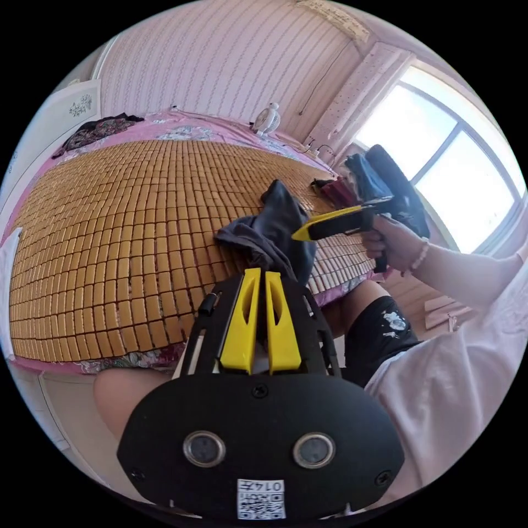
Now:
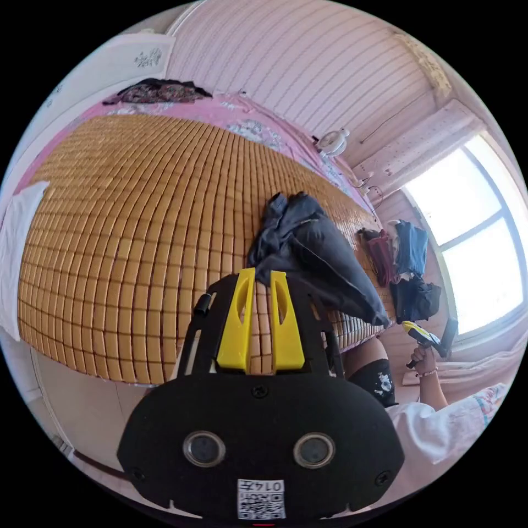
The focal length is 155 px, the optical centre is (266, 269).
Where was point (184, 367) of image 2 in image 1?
on the gripper
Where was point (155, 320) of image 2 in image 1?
[91, 290]
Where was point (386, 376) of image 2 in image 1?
[393, 313]
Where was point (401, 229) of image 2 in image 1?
[351, 163]
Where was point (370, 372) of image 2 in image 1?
[372, 313]
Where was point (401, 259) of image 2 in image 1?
[363, 191]
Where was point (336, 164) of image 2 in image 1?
[278, 139]
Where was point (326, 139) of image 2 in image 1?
[259, 119]
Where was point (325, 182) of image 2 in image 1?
[264, 152]
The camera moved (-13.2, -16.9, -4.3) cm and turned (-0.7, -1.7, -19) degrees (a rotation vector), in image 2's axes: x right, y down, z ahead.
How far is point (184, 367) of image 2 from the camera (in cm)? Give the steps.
Match in image 1: it moves with the camera, so can't triangulate
Depth by eye ≈ 5.6 cm
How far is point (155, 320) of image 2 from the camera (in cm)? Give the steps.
Match in image 1: (91, 290)
Lens distortion: too large to triangulate
Depth by eye ≈ 23.4 cm
